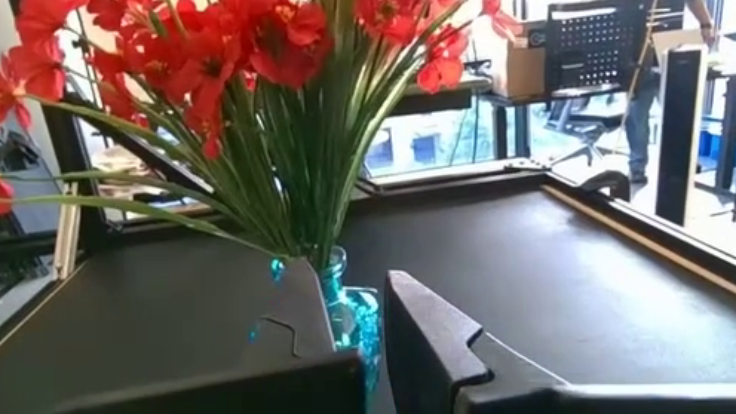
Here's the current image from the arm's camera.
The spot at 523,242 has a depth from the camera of 58.9 centimetres.
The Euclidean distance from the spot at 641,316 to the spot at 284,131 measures 35.3 centimetres.
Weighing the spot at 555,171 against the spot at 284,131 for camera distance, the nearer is the spot at 284,131.
